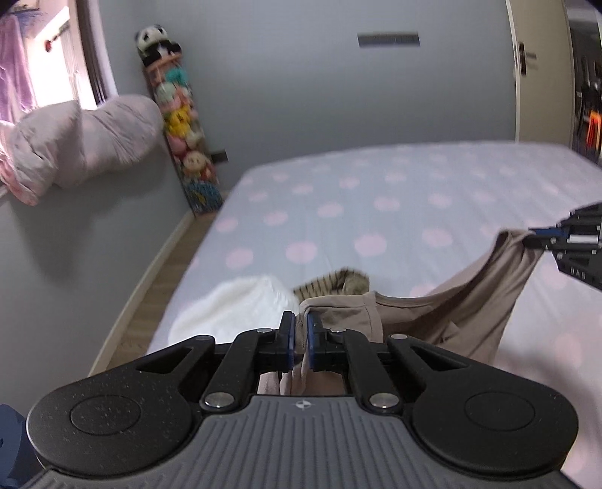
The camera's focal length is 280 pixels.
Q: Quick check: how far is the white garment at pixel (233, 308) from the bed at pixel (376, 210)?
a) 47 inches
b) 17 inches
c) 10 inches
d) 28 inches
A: b
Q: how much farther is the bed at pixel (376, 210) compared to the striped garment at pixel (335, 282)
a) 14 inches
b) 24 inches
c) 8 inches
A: c
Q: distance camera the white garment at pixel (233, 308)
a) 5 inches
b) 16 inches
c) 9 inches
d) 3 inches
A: b
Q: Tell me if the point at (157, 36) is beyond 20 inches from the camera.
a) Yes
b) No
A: a
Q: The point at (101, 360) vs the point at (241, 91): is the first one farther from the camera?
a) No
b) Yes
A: a
